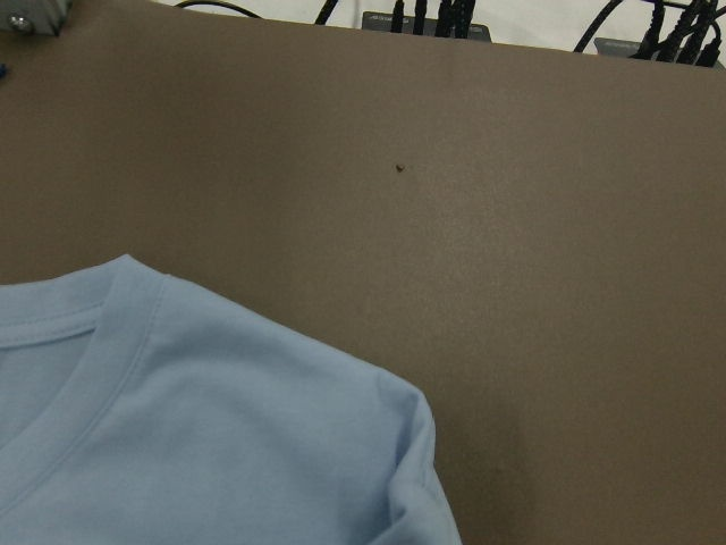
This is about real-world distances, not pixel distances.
**Question:** Tell me how far it is between the spot at column 126, row 41 and the spot at column 260, row 346.
**Answer:** approximately 16.0 cm

**Question:** Tell me how far it is between the spot at column 187, row 259 and the spot at column 597, row 485.
**Answer:** approximately 17.1 cm

**Question:** Tell me how far it is between the spot at column 449, row 417 and the spot at column 72, row 475.
**Answer:** approximately 12.8 cm

**Question:** At what distance from the camera does the spot at column 72, row 475 appear?
**Answer:** approximately 17.0 cm

